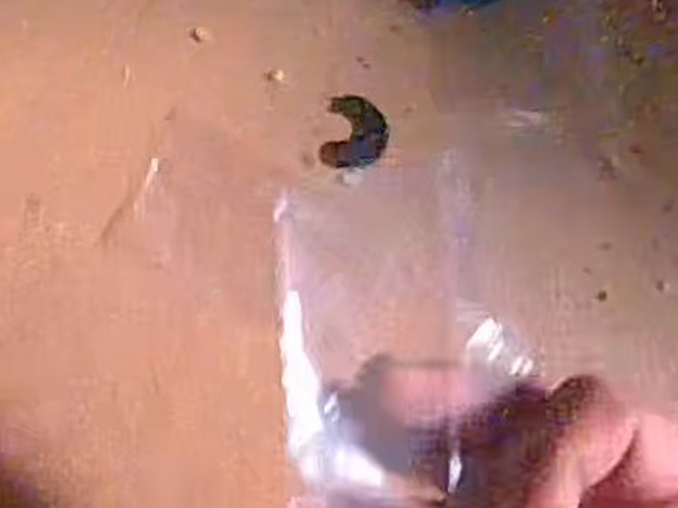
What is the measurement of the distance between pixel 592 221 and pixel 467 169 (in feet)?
0.188

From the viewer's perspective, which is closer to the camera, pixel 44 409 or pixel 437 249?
pixel 44 409

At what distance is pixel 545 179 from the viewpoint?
1.460 feet

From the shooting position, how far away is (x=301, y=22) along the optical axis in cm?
42.9

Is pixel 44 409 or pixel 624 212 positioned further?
pixel 624 212

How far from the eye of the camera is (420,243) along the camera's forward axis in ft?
1.422

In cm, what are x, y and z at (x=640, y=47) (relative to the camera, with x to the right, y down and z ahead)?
(12.6, -8.9, 44.6)

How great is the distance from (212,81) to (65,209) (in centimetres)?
8.4

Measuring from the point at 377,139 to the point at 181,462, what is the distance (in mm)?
162

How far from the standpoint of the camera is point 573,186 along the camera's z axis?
446 mm

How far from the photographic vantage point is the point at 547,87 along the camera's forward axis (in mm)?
445

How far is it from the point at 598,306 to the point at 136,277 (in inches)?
7.72

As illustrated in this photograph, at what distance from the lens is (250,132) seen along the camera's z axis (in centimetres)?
42.3

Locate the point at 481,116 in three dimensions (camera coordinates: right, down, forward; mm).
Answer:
(60, -60, 441)

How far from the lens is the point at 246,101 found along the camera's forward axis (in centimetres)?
42.4

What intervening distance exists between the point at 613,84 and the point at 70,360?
26.1cm

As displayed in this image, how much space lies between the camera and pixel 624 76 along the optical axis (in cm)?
44.8

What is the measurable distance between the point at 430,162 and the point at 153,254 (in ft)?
0.412

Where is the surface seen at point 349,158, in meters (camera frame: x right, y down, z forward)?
(0.004, -0.041, 0.429)

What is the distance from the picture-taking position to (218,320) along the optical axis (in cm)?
41.9

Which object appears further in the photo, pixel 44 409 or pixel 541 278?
pixel 541 278
